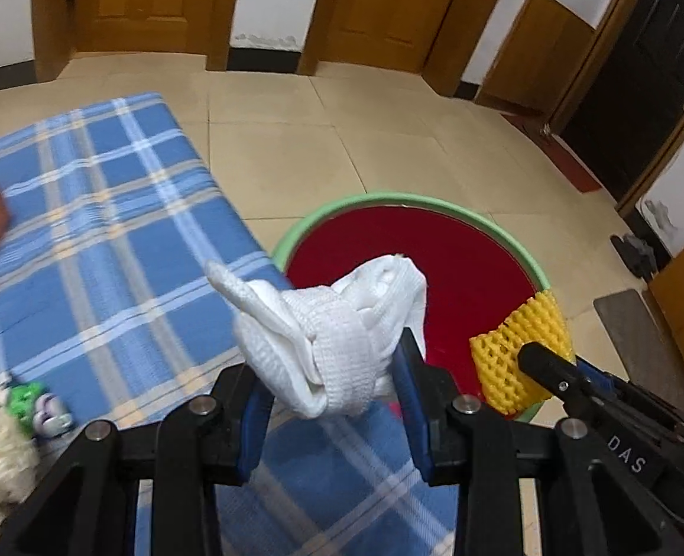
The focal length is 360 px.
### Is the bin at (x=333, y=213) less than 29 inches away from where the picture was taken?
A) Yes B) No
A) Yes

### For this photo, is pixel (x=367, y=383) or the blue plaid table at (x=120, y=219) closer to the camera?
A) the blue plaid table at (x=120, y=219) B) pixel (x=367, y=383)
B) pixel (x=367, y=383)

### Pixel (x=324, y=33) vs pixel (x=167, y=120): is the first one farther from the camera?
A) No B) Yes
B) Yes

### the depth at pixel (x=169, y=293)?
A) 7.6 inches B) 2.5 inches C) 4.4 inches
A) 7.6 inches

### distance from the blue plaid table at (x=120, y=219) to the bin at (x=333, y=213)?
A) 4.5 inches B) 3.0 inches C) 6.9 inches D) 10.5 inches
C) 6.9 inches

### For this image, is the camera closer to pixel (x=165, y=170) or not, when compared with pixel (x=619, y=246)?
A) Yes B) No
A) Yes

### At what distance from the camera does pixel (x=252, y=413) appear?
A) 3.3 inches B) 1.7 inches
A) 3.3 inches

